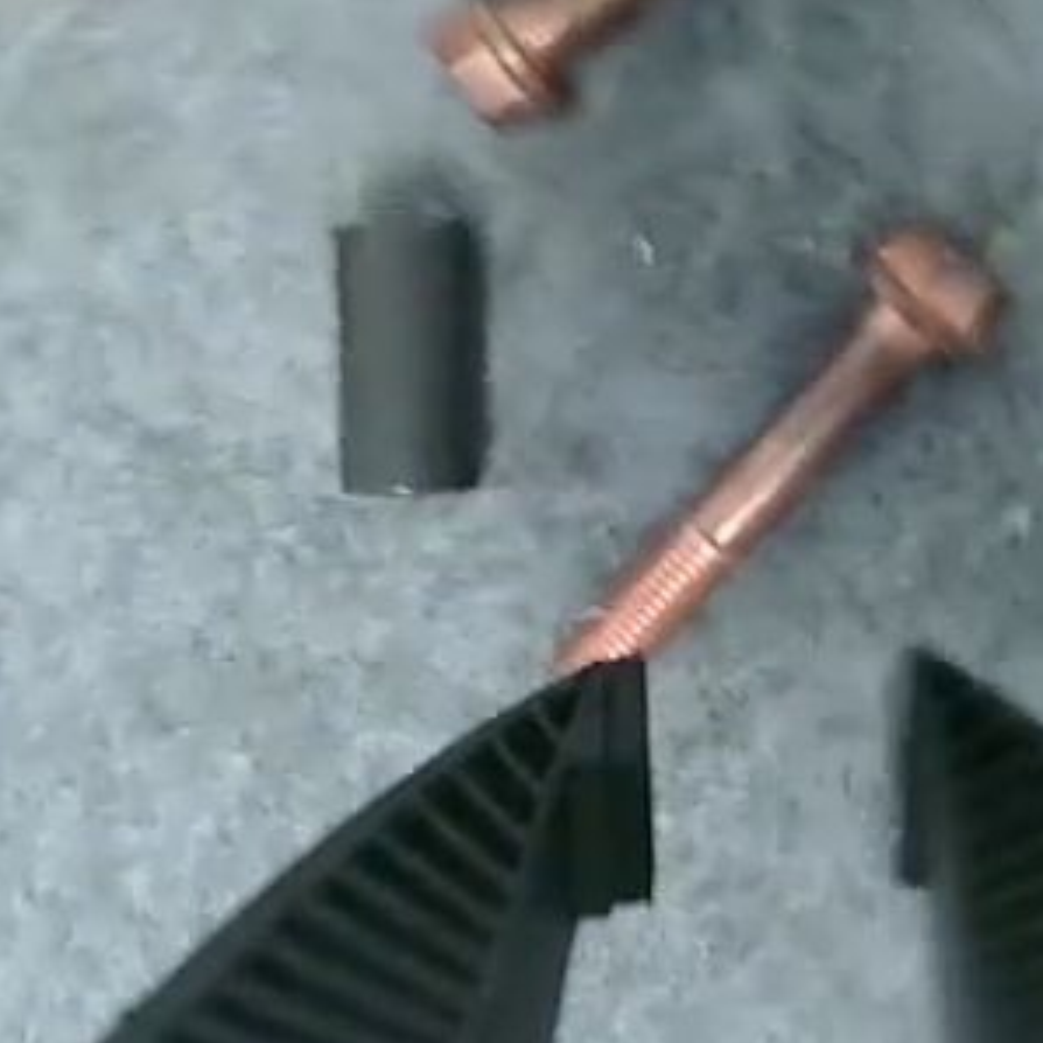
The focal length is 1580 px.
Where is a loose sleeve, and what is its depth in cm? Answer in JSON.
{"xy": [411, 351], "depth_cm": 19.3}
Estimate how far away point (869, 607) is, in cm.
19.7
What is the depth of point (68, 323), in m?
0.23
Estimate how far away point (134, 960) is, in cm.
22.3
